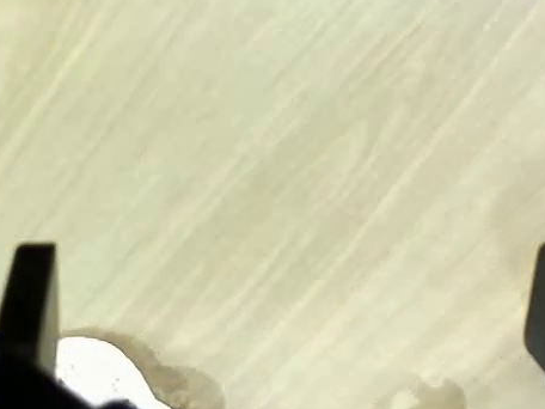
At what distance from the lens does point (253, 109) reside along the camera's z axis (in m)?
0.530

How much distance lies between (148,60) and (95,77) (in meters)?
0.035

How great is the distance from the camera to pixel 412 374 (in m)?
0.585

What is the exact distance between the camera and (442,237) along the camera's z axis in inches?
21.83

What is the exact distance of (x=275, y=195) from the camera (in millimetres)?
547

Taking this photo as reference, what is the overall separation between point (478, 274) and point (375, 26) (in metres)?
0.165

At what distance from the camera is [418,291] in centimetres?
56.6

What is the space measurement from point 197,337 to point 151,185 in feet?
0.354

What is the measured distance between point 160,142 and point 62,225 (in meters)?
0.087

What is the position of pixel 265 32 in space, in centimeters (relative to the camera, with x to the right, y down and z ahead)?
(-0.5, -10.0, 51.6)

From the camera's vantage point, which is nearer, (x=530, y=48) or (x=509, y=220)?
(x=530, y=48)

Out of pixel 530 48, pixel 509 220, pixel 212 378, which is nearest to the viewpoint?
pixel 530 48

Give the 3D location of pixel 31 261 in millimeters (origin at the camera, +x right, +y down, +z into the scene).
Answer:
(-41, 10, 144)

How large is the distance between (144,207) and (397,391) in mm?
202

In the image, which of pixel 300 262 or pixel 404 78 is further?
pixel 300 262

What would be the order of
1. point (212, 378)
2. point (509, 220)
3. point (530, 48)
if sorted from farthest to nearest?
1. point (212, 378)
2. point (509, 220)
3. point (530, 48)

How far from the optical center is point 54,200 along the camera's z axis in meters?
0.551

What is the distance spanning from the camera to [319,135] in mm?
534

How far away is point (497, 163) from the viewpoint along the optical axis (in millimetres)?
538

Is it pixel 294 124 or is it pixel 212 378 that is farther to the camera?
pixel 212 378

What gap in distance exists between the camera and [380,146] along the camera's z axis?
1.758 feet

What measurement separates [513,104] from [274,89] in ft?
0.441

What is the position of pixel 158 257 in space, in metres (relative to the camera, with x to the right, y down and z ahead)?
(-0.074, 0.034, 0.562)
